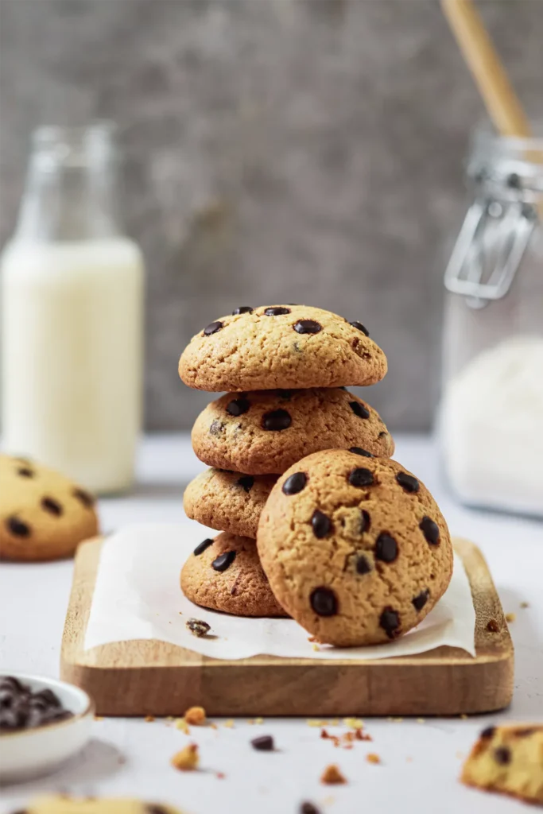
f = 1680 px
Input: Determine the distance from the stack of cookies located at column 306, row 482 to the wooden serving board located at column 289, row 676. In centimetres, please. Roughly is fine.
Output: 6 cm
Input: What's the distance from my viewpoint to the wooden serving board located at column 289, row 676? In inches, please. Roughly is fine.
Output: 19 in
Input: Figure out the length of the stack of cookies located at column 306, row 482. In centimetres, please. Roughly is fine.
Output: 11 cm
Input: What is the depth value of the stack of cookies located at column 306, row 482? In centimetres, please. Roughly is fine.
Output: 50 cm
